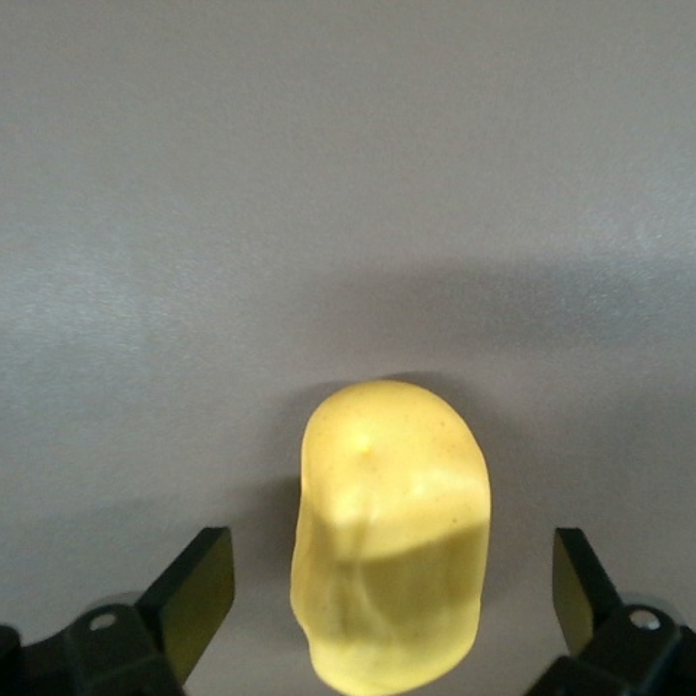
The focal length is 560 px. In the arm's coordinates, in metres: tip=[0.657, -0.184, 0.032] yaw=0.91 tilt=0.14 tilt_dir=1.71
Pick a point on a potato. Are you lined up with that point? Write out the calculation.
Potato: pixel (392, 534)
Spot straight below the gripper: (393, 566)
Error right in the image ≈ -0.002 m
Error up in the image ≈ 0.015 m
Image right, in the arm's axes = (cos(yaw), sin(yaw)) = (cos(0.91), sin(0.91)) = (0.614, 0.790)
Image up, in the arm's axes = (-sin(yaw), cos(yaw)) = (-0.790, 0.614)
Move = error right × image right + error up × image up = -0.002 × (0.614, 0.790) + 0.015 × (-0.790, 0.614) = (-0.013, 0.008) m
Goal = tip + move = (0.657, -0.184) + (-0.013, 0.008) = (0.644, -0.176) m
Length of the move = √((-0.013)² + 0.008²) = 0.015 m
Lined up (within 0.02 m)? 0.015 < 0.02, so yes
